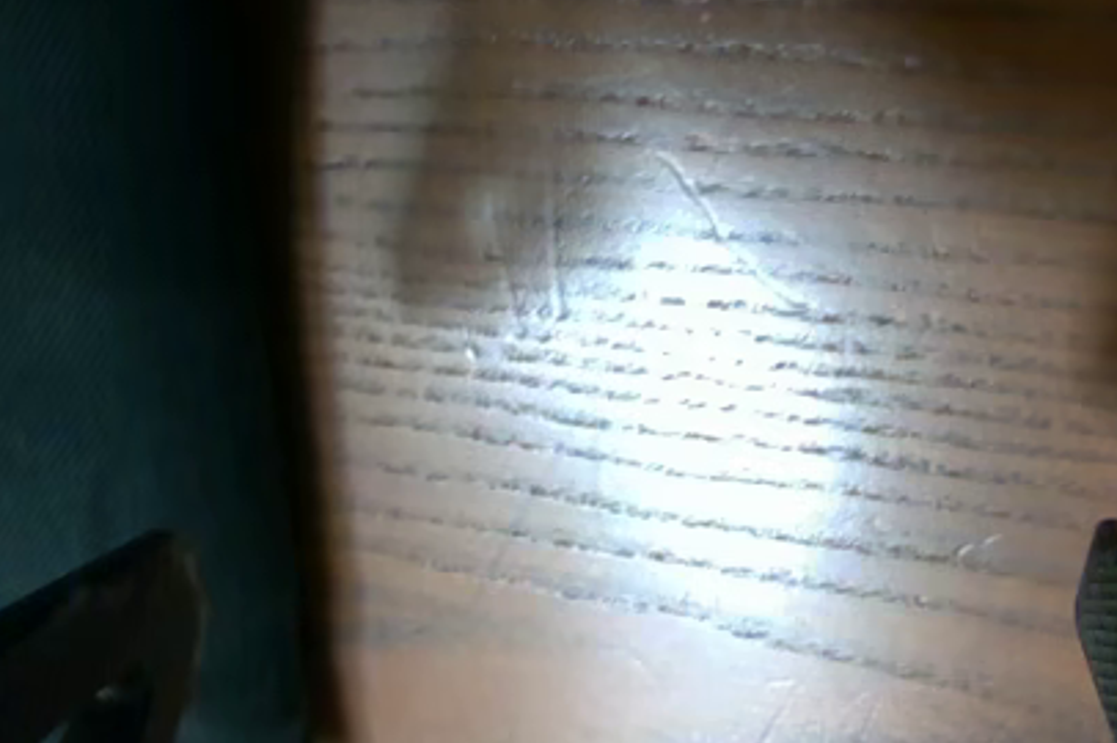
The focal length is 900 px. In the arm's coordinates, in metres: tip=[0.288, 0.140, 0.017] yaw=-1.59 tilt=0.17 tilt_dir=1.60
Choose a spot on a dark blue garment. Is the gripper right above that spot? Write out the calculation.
Dark blue garment: at (20, 408)
Where the gripper would land: (673, 429)
Offset right in the image ≈ -0.097 m
Offset up in the image ≈ -0.003 m
Image right, in the arm's axes = (cos(yaw), sin(yaw)) = (cos(-1.59), sin(-1.59)) = (-0.019, -1.000)
Image up, in the arm's axes = (-sin(yaw), cos(yaw)) = (1.000, -0.019)
Move = offset right × image right + offset up × image up = -0.097 × (-0.019, -1.000) + (-0.003) × (1.000, -0.019) = (-0.001, 0.097) m
Goal = tip + move = (0.288, 0.140) + (-0.001, 0.097) = (0.287, 0.237) m
Length of the move = √((-0.001)² + 0.097²) = 0.097 m
Lined up (within 0.02 m)? 0.097 ≥ 0.02, so no
